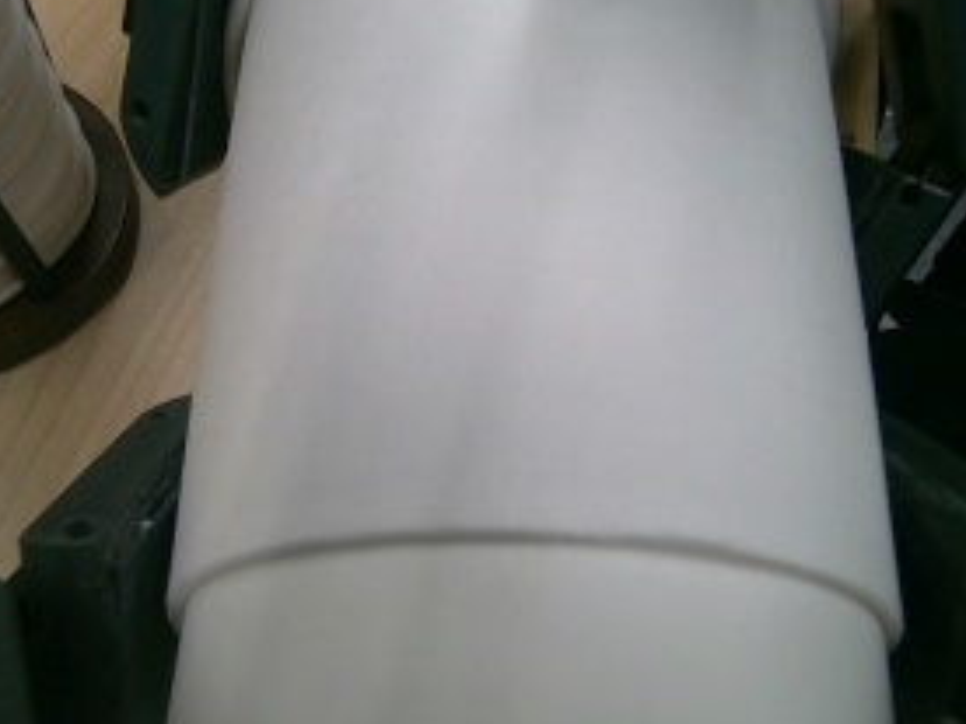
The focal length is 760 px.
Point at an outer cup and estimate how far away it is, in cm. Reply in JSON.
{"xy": [523, 288], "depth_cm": 6.1}
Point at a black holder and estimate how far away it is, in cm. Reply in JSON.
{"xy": [12, 330], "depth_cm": 19.6}
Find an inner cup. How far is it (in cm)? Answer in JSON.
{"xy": [523, 690], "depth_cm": 5.3}
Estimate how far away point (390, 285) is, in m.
0.064
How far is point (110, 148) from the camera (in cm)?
22.1
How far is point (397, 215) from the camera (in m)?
0.065
